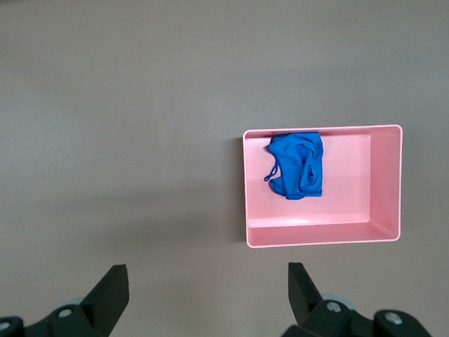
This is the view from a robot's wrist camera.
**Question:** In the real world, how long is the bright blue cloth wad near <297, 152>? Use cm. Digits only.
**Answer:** 15.1

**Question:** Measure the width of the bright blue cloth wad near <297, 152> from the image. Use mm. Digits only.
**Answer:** 106

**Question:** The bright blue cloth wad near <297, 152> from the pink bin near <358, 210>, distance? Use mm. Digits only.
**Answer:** 224

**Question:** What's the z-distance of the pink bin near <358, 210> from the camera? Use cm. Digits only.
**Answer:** 66.4

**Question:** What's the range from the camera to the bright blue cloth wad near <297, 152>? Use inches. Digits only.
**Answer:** 23.8

